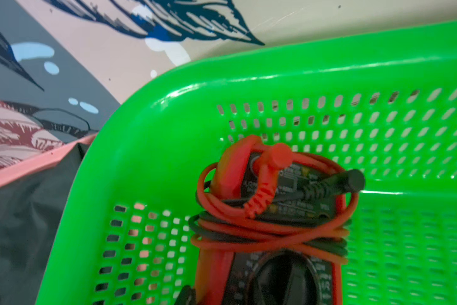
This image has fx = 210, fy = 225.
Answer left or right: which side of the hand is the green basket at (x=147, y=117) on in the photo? left
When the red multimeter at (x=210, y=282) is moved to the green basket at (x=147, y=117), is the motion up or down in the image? up
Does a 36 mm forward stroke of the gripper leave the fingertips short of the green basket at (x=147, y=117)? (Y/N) Y.
